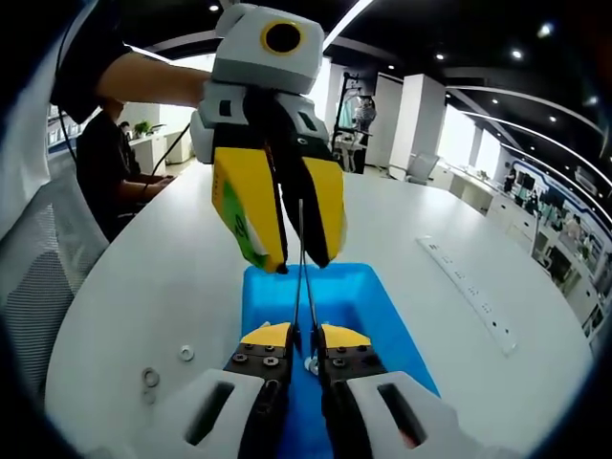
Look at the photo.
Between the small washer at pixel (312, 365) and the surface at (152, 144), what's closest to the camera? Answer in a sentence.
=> Comparing how far the small washer at pixel (312, 365) and the surface at (152, 144) are from the camera, the nearer is the small washer at pixel (312, 365).
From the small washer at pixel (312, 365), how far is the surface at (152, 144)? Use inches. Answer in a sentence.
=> Measured in 3D, the distance from the small washer at pixel (312, 365) to the surface at (152, 144) is 137.3 in.
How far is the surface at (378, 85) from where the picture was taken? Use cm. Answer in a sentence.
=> In this image, the depth of the surface at (378, 85) is roughly 337.6 cm.
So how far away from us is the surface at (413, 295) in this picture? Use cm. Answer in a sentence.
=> Looking through the camera, the surface at (413, 295) is about 23.4 cm away.
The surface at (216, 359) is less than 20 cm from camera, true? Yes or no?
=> Yes
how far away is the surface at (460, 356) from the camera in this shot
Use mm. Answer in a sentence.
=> The surface at (460, 356) is at a depth of 149 mm.
